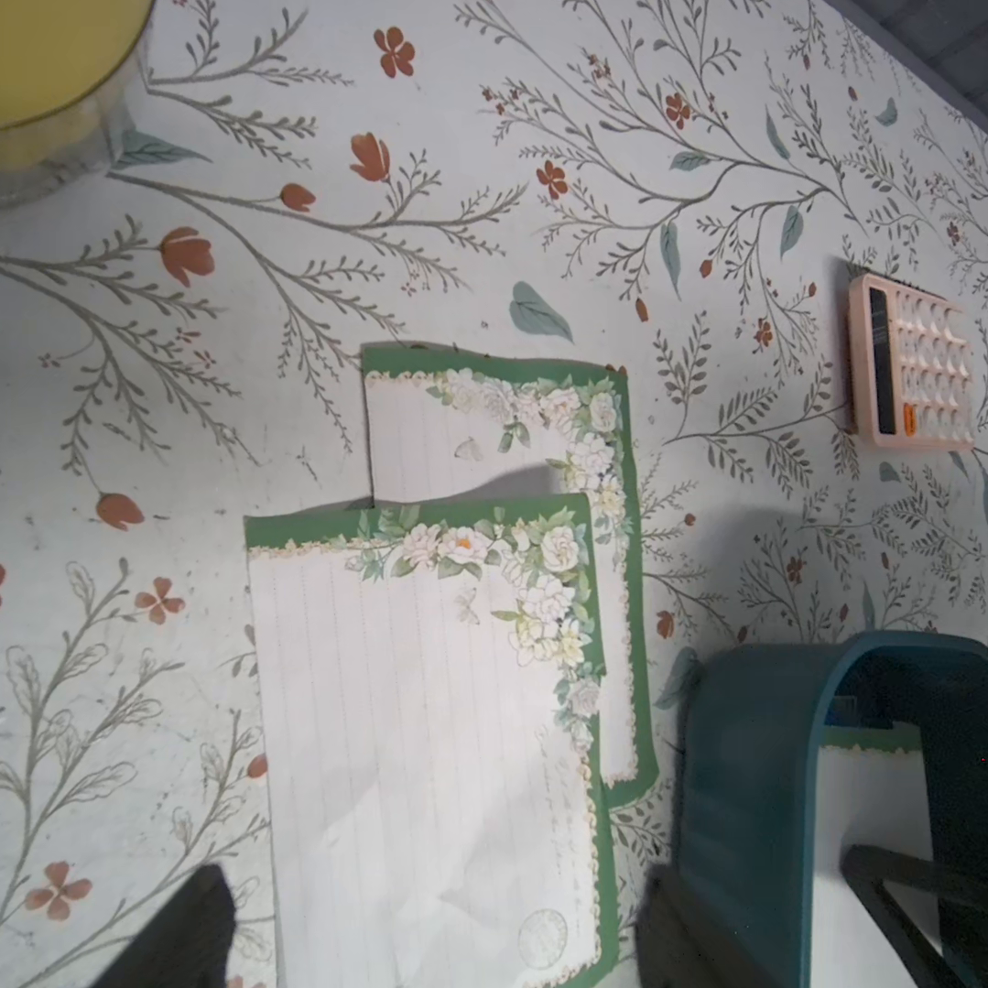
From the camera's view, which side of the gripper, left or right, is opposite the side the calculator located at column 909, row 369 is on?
Left.

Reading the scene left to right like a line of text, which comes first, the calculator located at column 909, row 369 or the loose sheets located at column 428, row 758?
The loose sheets.

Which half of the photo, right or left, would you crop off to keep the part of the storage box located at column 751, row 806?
Left.

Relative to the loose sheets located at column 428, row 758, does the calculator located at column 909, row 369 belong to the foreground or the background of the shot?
The background.

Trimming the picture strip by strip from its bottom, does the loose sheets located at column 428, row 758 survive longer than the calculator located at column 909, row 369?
No.

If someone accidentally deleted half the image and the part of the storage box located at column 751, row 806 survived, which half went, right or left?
Left.

